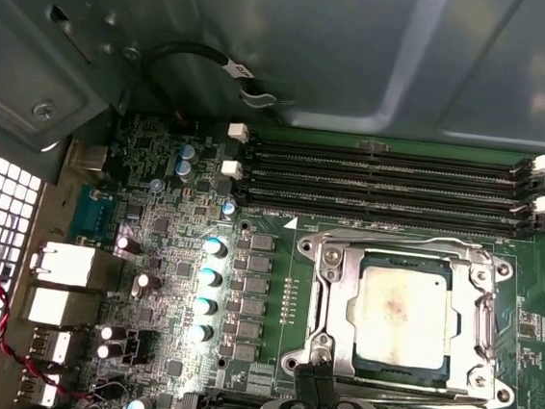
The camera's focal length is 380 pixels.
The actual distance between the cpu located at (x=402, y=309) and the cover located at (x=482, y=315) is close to 1.4 inches.
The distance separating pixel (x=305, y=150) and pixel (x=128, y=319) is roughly 4.8 inches.
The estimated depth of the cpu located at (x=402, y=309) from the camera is 6.6 inches.
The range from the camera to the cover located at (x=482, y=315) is 6.5 inches.
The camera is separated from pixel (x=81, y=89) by 5.8 inches.
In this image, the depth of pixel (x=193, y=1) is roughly 5.5 inches.
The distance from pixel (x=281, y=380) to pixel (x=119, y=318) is 3.3 inches.
